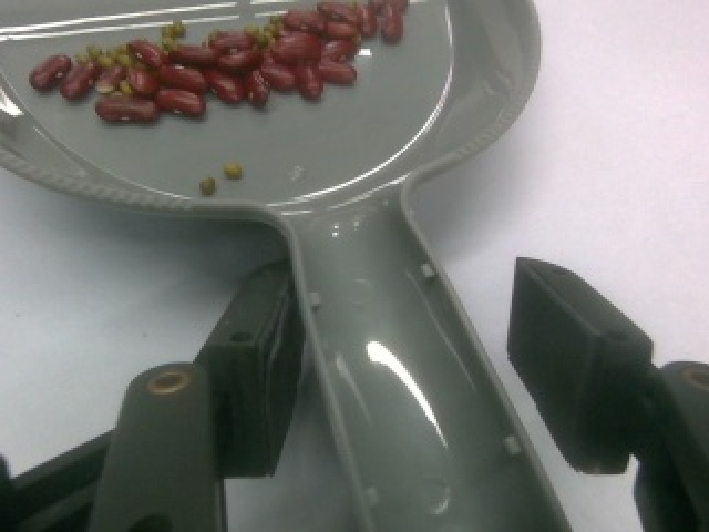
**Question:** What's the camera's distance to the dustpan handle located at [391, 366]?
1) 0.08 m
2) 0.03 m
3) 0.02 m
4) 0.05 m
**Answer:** 1

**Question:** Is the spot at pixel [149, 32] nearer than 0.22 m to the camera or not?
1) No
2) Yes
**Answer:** 2

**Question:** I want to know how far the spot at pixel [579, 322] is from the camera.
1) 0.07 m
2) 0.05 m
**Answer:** 1

